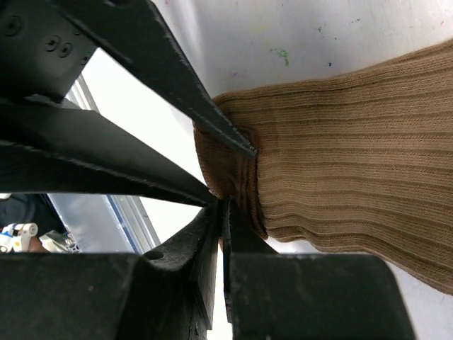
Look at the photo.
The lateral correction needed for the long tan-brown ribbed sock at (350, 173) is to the right.
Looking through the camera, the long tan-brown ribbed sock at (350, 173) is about 0.11 m away.
